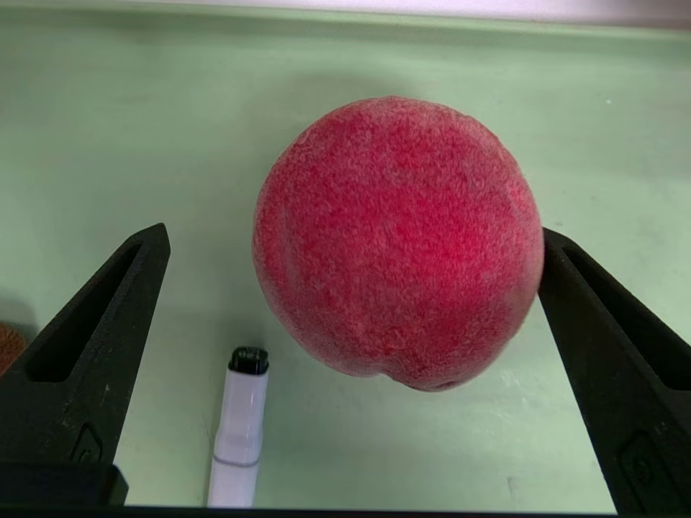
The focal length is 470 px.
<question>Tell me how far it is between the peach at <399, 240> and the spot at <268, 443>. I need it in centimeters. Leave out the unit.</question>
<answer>11.3</answer>
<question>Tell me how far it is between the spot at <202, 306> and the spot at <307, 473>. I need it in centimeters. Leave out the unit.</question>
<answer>7.2</answer>
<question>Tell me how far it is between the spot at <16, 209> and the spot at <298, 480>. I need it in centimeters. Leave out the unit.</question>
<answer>13.9</answer>
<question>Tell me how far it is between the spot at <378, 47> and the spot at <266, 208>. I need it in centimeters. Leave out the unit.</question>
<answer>7.8</answer>
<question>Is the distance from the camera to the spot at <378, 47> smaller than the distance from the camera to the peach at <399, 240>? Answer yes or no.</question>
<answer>no</answer>
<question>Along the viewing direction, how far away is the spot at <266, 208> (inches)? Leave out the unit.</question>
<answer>4.0</answer>
